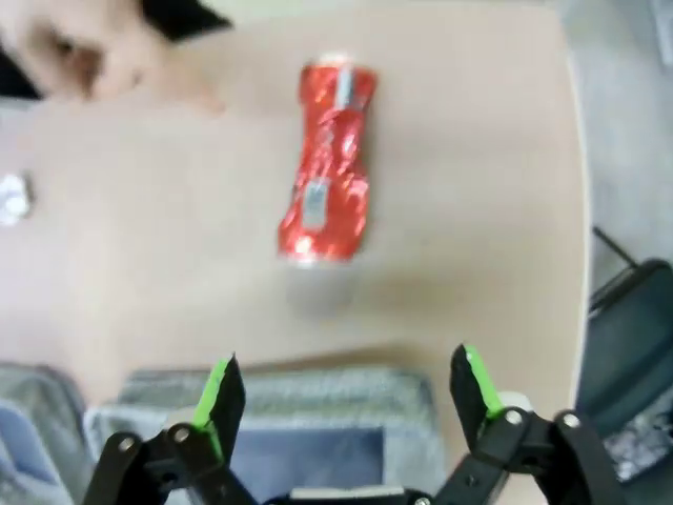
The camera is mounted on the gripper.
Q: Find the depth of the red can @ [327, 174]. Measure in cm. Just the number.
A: 22.5
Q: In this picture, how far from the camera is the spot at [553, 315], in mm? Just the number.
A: 262
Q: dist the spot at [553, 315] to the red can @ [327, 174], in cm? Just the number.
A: 20.0
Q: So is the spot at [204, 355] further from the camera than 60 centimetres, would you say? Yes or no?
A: no
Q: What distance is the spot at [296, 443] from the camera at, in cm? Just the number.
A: 29.4
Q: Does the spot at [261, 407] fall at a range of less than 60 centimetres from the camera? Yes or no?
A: yes
